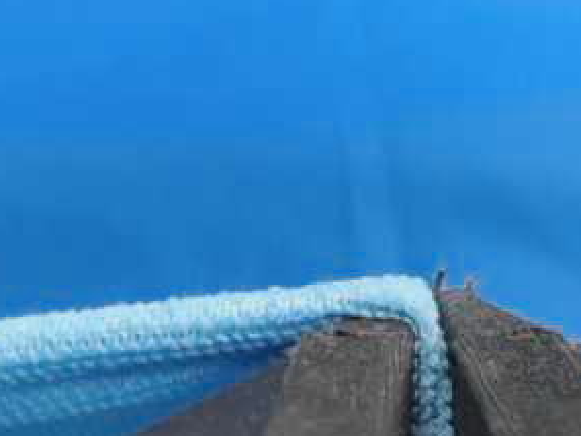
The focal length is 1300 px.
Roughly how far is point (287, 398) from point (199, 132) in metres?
0.23

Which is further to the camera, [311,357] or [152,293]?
[152,293]

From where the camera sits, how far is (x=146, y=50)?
1.136 ft

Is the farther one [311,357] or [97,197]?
[97,197]

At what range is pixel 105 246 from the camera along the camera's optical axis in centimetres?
31.4

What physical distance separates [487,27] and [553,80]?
0.078 feet

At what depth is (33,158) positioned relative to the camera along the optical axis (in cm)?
33.0

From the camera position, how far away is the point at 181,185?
1.058 ft

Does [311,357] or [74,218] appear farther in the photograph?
[74,218]

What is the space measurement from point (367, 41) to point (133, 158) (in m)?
0.07

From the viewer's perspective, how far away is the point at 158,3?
35.4 cm

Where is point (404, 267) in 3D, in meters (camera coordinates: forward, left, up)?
(0.305, -0.027, -0.012)

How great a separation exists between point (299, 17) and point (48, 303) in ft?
0.34

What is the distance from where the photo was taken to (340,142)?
0.33 metres

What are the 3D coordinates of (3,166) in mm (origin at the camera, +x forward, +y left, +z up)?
(329, 71, 13)

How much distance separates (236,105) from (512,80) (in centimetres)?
7.1

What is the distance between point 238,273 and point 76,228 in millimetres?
42

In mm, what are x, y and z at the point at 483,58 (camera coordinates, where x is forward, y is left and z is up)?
(338, -50, 42)

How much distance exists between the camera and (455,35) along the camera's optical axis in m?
0.34

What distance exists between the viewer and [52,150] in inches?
13.02

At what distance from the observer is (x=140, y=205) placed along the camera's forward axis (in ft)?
1.05
